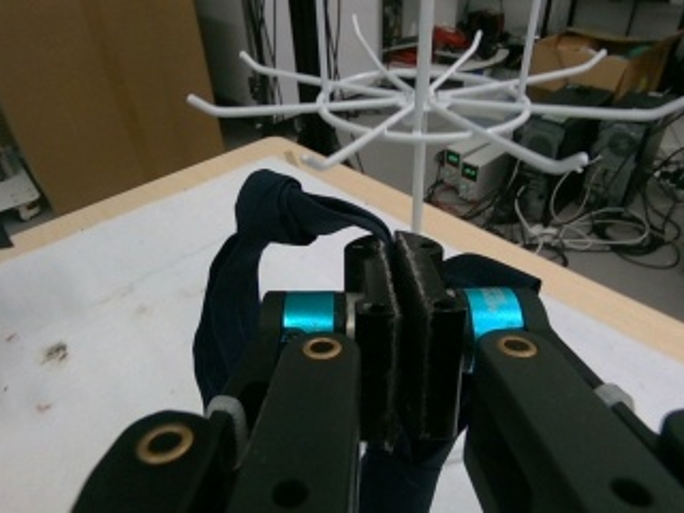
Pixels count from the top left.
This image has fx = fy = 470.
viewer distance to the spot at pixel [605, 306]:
0.41 meters
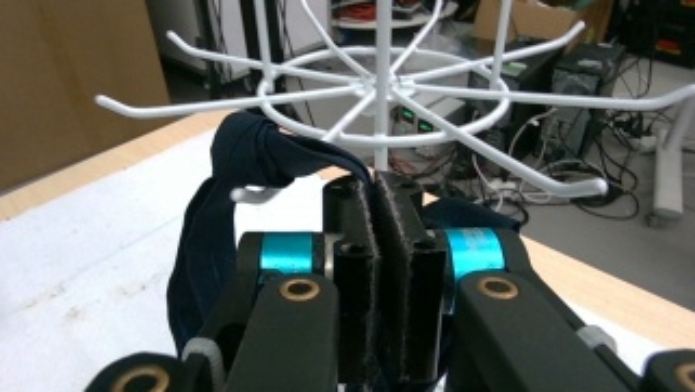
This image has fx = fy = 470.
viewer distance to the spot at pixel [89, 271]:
0.39 meters
